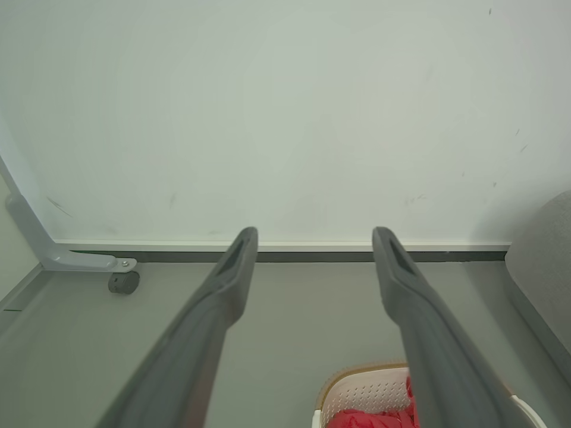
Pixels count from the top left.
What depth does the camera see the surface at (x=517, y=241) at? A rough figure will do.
589 millimeters
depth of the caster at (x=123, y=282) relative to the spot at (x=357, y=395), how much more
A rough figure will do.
262 millimeters
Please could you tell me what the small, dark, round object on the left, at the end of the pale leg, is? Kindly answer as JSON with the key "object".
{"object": "caster wheel"}
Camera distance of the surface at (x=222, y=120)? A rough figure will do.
597 millimeters
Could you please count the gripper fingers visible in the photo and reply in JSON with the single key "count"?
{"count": 2}
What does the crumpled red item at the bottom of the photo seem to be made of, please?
Fabric, by the look of it
